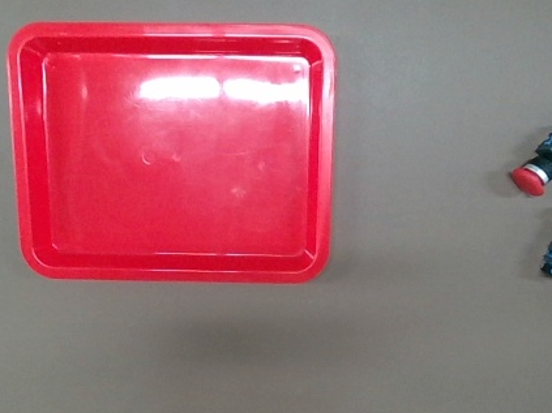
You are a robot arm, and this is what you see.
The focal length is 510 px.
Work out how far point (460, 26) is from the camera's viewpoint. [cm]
54.7 centimetres

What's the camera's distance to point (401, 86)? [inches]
21.8 inches

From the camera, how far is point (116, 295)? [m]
0.571 metres

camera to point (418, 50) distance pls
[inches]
21.6 inches

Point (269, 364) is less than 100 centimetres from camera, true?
yes

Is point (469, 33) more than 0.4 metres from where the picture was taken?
yes

